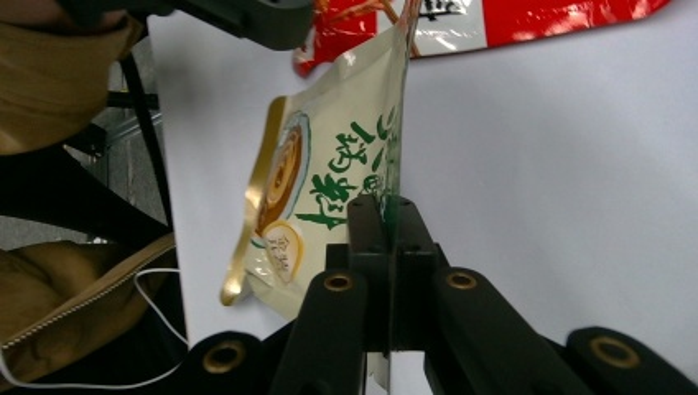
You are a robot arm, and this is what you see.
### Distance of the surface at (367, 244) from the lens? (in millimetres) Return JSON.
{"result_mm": 82}

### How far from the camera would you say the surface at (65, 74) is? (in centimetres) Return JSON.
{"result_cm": 19.8}

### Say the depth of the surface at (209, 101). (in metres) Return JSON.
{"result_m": 0.244}

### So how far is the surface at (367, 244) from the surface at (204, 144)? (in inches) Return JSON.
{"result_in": 7.4}

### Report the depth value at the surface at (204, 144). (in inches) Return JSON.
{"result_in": 9.2}

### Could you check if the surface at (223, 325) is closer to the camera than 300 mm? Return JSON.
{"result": true}

